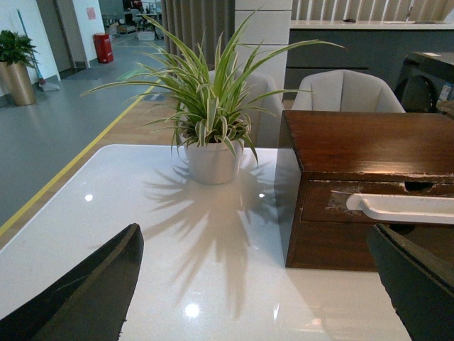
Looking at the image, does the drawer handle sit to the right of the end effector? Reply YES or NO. YES
